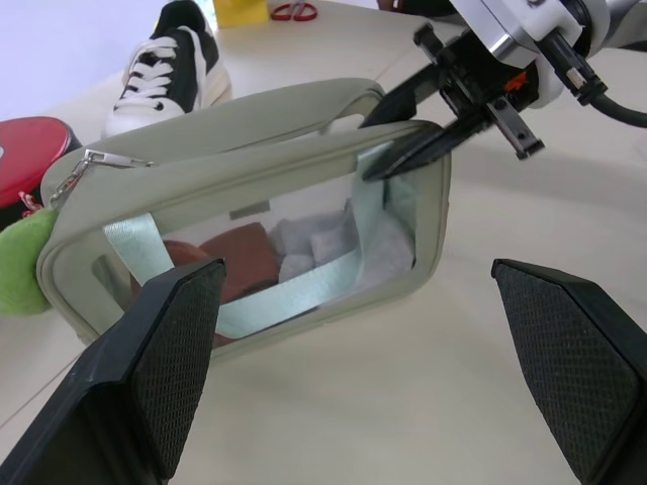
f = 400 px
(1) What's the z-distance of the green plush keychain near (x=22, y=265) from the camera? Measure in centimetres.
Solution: About 21.3 cm.
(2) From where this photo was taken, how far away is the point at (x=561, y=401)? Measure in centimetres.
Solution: About 7.4 cm.
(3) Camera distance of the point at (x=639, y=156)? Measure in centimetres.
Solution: About 41.7 cm.
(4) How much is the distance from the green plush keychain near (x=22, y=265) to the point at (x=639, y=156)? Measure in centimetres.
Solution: About 54.7 cm.
